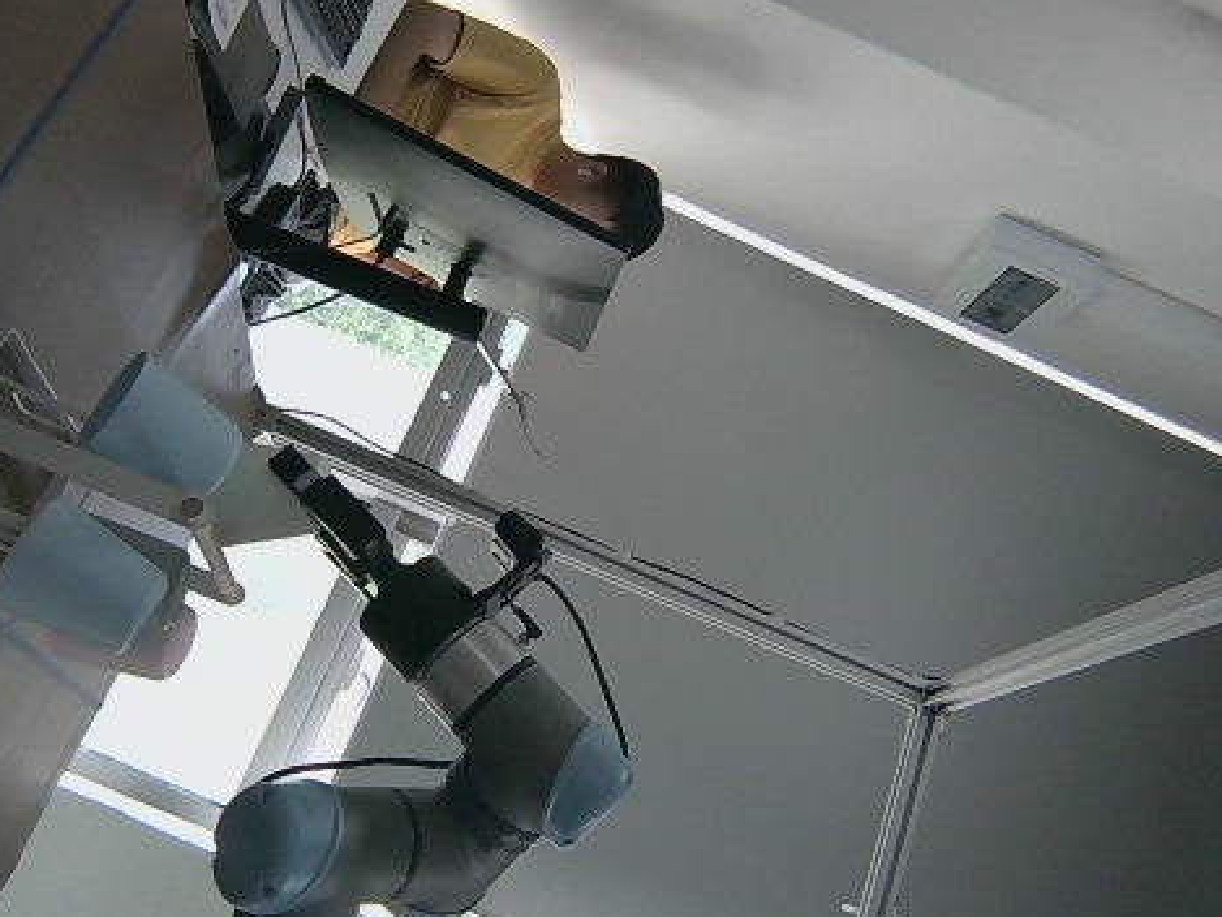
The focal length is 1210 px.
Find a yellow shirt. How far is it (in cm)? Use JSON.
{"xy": [485, 102], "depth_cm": 225.1}
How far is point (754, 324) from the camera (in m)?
3.02
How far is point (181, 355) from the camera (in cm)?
112.2
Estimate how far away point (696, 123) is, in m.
2.70
